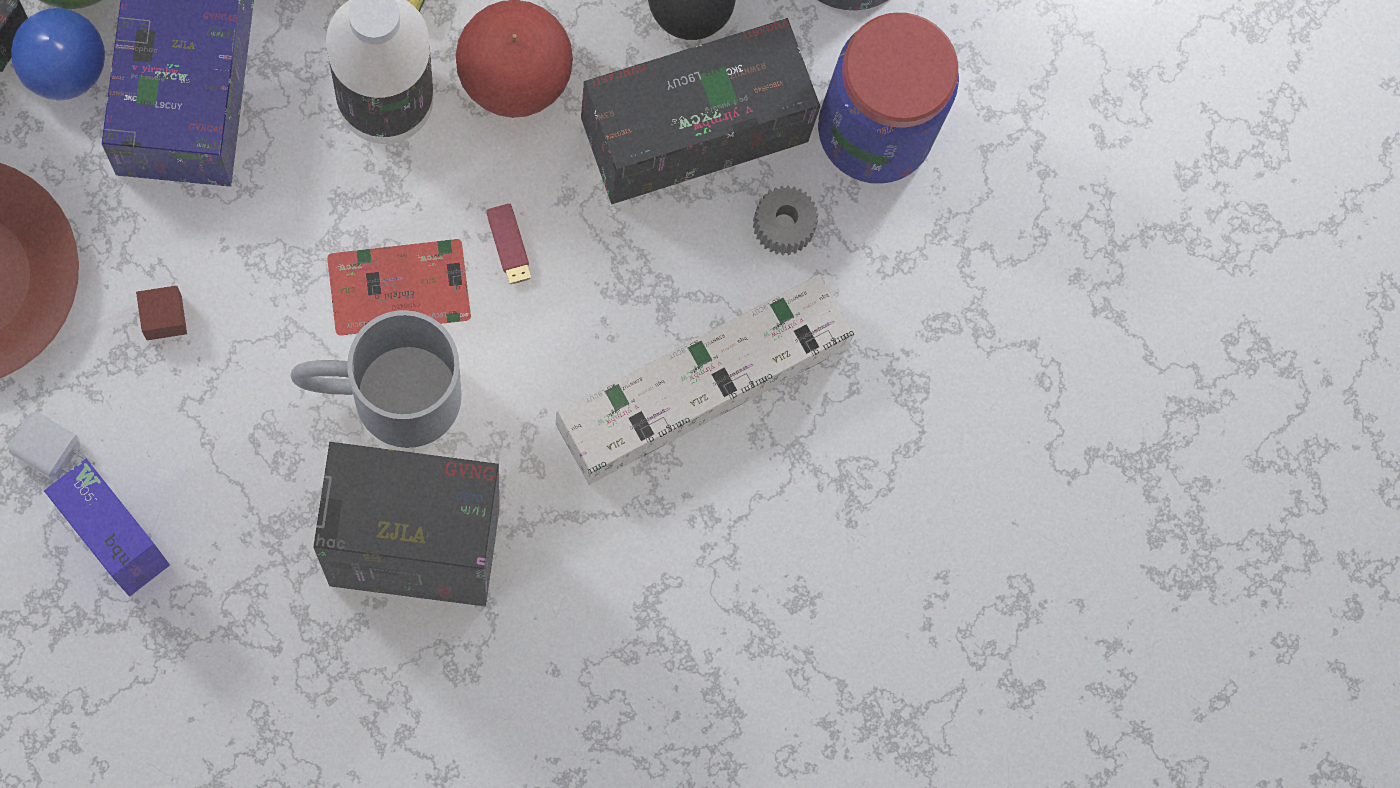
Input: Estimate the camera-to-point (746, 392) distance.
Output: The camera sees point (746, 392) at a depth of 1.80m.
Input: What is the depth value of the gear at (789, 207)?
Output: The camera sees the gear at (789, 207) at a depth of 1.84m.
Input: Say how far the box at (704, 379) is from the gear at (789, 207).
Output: A straight line from the box at (704, 379) to the gear at (789, 207) would be 0.13m long.
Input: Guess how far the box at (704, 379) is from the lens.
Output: The box at (704, 379) appears at a camera distance of 1.79m.
